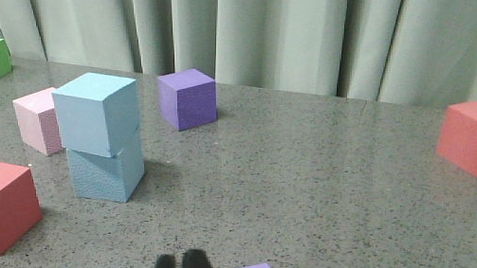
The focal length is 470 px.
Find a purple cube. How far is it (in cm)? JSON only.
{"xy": [187, 91], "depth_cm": 60.6}
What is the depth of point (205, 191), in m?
0.502
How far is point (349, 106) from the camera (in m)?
0.664
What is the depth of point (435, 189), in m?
0.482
